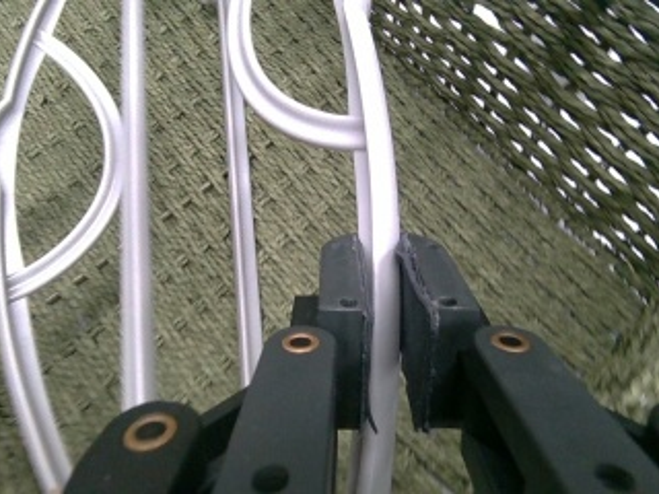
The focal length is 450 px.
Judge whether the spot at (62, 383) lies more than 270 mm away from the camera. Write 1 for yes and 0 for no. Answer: 0
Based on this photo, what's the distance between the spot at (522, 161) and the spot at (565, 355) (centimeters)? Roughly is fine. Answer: around 9 cm
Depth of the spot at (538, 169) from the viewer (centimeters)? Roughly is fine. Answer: around 21 cm
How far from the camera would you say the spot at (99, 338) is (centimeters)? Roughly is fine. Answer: around 20 cm
